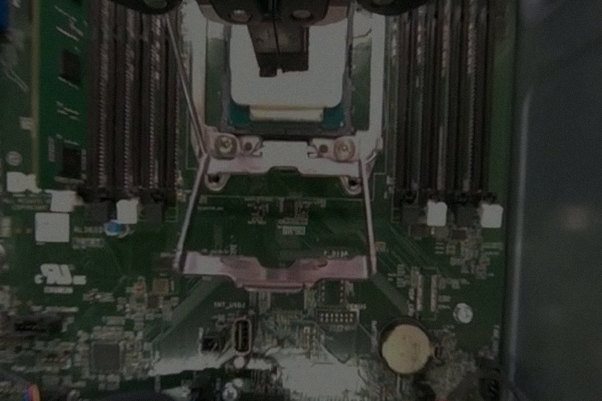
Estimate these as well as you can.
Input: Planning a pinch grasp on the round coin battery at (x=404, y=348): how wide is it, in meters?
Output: 0.023 m.
